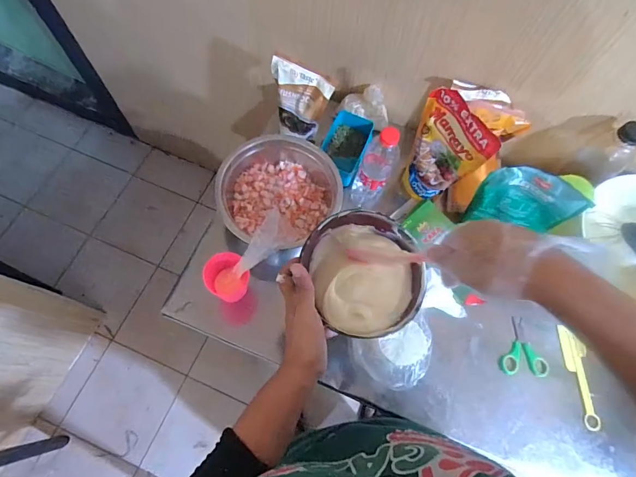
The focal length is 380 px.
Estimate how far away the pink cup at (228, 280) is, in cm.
67.8
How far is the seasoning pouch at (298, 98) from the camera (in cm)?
77.9
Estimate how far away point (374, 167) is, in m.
0.695
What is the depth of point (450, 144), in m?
0.706
